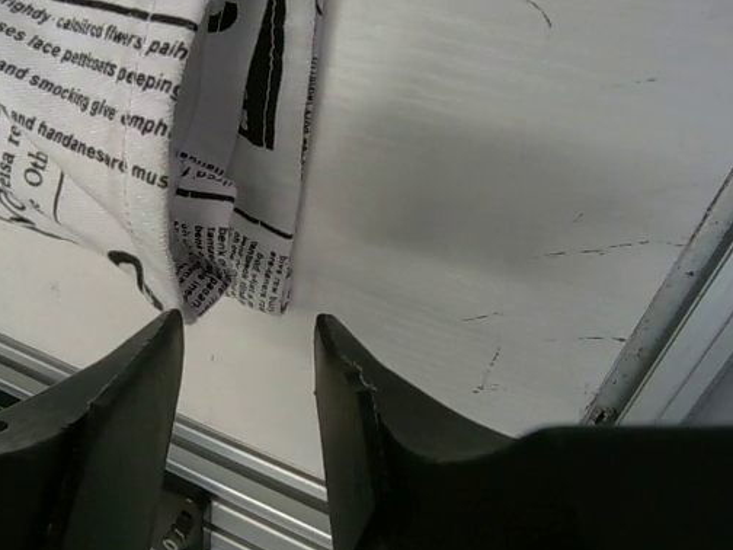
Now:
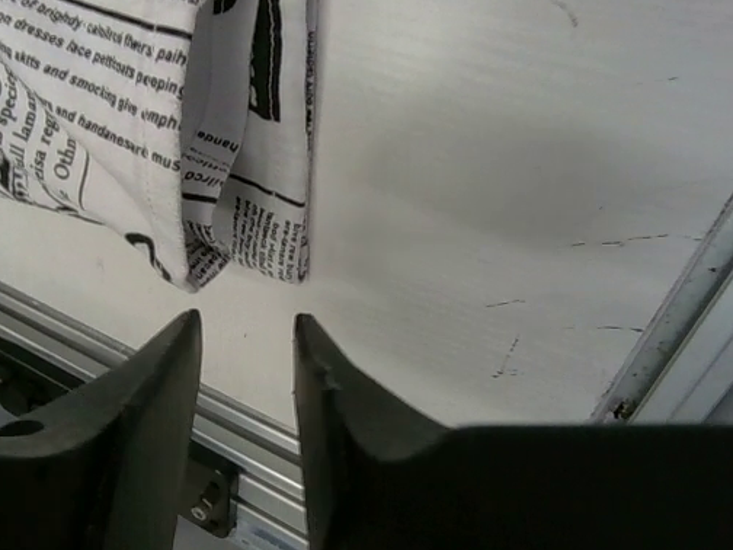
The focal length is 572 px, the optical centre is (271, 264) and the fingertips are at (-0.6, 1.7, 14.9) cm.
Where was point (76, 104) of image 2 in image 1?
[36, 108]
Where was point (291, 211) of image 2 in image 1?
[278, 242]
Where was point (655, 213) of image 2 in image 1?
[635, 219]
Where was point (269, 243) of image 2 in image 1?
[252, 274]
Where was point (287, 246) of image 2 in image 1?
[271, 278]
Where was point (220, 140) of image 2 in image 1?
[204, 163]
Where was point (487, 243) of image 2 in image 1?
[468, 258]
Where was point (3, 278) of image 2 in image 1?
out of view
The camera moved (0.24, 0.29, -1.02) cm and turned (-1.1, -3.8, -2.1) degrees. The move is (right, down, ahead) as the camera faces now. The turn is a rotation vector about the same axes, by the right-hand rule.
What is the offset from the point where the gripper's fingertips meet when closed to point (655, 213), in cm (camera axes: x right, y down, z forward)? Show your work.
In image 1: (635, 219)
Lens distortion: small
Corrected for the turn = (635, 219) rotated by (1.1, 3.8, 2.1) degrees = (693, 220)
Shift in x = 693 - 655 = 38 px
Pixels from centre = 693 - 271 = 422 px
Depth = (focal length * move right - pixels from centre * move ahead) / shift = (572 * 0.24 - 422 * (-1.02)) / 38 = (137.28 - (-430.44)) / 38 = 567.72 / 38 = 14.9 cm
Right of the camera ≈ 10.2 cm
Down from the camera ≈ -1.4 cm
From the fingertips = (right, down, depth) - fingertips = (10.2, -1.4, 14.9) - (-0.6, 1.7, 14.9) = (10.8, -3.1, 0.0) cm
Between the fingers? no
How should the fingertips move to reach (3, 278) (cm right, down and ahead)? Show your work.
In image 1: out of view, so can't triangulate
Depth by eye ≈ 34.0 cm
Right of the camera = (x - centre x) * depth / focal length = (3 - 271) * 34.0 / 572 = -15.9 cm
Down from the camera = (y - centre y) * depth / focal length = (278 - 264) * 34.0 / 572 = 0.8 cm
From the fingertips = (right, down, depth) - fingertips = (-15.9, 0.8, 34.0) - (-0.6, 1.7, 14.9) = (-15.3, -0.9, 19.1) cm
Between the fingers? no
